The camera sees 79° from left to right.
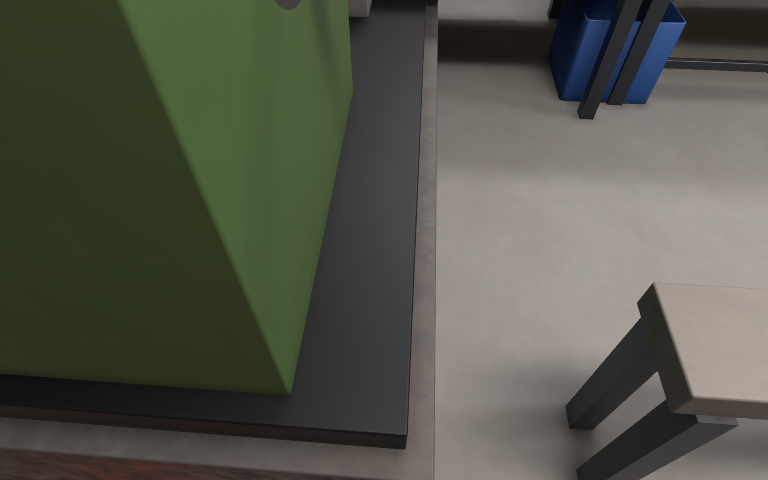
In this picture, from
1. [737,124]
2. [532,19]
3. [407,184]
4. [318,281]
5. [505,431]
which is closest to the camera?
[318,281]

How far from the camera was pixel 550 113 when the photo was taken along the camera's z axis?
2112 millimetres

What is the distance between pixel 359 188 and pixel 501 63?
163.7 centimetres

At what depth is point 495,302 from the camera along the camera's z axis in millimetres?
1483

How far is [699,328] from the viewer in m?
0.733

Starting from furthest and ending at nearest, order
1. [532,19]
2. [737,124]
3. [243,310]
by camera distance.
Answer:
[532,19], [737,124], [243,310]

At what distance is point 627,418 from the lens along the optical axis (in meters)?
1.254

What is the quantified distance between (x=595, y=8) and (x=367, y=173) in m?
1.772

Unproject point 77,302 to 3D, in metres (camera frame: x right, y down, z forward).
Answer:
(-0.385, 0.079, 0.585)

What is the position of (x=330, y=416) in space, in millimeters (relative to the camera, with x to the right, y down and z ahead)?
(-88, 290, 765)

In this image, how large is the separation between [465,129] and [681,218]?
903mm

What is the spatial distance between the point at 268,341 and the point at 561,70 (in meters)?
2.034

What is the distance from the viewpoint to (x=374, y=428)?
2.471 ft

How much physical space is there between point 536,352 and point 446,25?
199.6 centimetres

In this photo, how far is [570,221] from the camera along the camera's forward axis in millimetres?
1700

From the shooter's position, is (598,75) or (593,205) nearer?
(593,205)

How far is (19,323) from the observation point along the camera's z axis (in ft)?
2.117

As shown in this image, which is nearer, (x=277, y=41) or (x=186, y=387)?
(x=277, y=41)

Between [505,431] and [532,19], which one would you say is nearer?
[505,431]

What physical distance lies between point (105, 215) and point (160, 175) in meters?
0.095

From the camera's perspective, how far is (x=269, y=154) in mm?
591

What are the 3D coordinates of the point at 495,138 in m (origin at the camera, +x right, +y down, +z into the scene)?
(0.479, -0.436, 2.000)

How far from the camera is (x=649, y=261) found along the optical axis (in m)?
1.585
